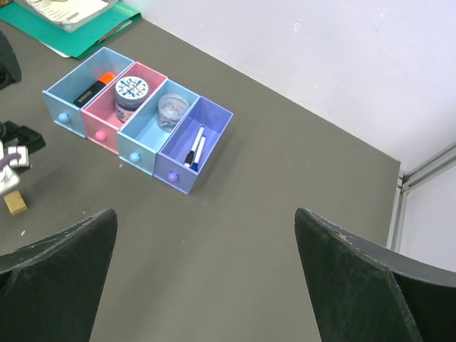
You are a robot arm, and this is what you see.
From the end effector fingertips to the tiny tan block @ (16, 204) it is 17 inches.
